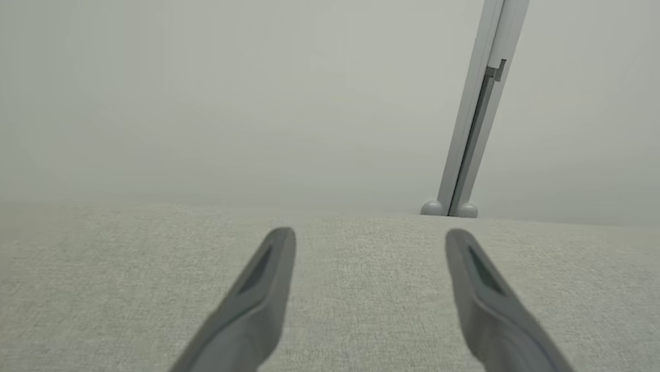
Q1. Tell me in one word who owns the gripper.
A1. Unknown

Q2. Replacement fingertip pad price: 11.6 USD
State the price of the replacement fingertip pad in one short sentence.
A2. The replacement fingertip pad costs 11.6 USD.

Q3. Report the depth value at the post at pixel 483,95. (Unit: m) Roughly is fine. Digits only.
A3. 0.65

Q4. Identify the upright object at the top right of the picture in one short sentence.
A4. It is a grey, slanted post with a dark slot along it.

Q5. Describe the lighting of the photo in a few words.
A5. Soft, even and slightly dim

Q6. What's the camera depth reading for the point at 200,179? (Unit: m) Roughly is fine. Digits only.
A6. 0.69

